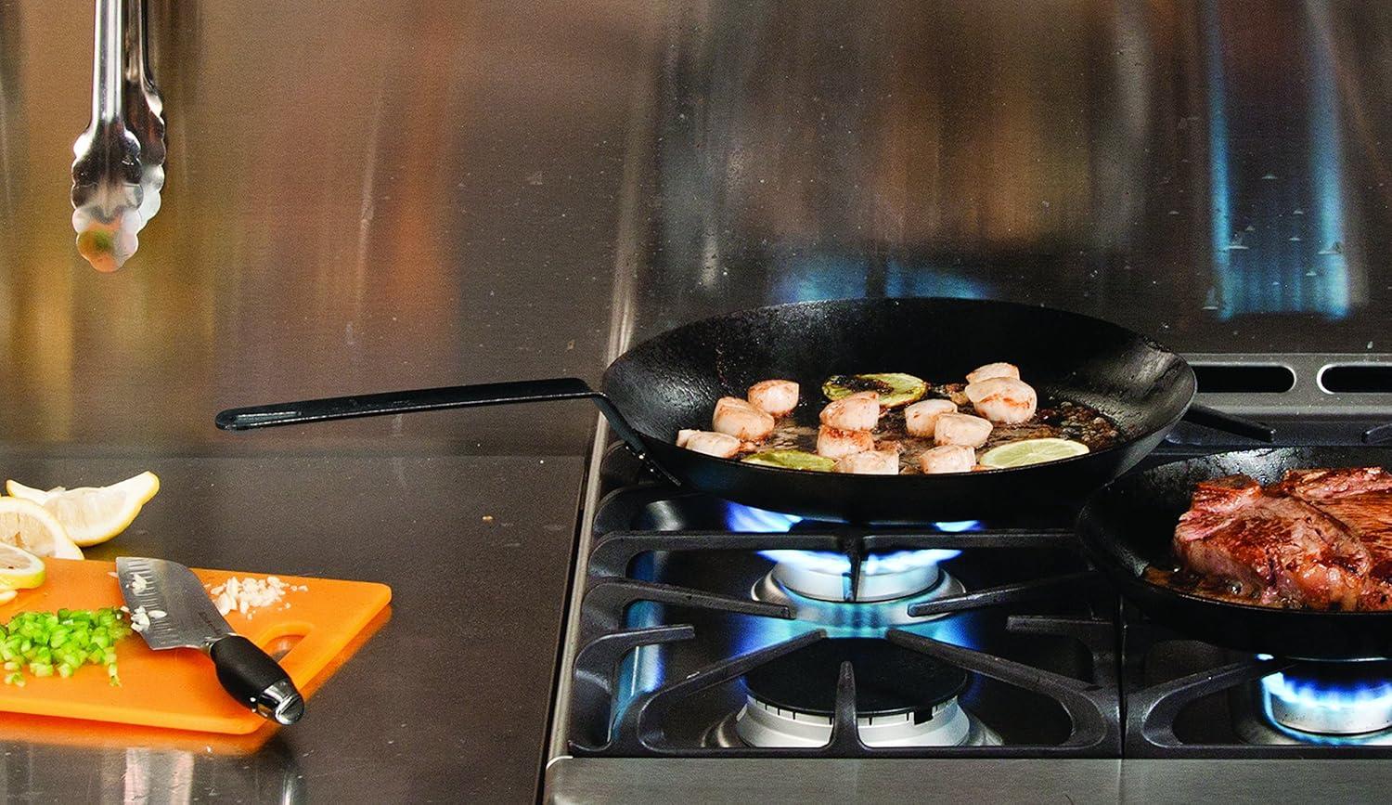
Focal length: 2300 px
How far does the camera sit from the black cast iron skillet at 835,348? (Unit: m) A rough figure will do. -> 1.3
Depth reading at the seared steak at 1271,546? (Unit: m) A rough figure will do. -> 1.0
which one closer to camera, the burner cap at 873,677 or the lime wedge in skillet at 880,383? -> burner cap
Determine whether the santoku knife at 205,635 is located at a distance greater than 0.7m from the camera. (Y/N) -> Y
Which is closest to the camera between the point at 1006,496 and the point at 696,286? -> point at 1006,496
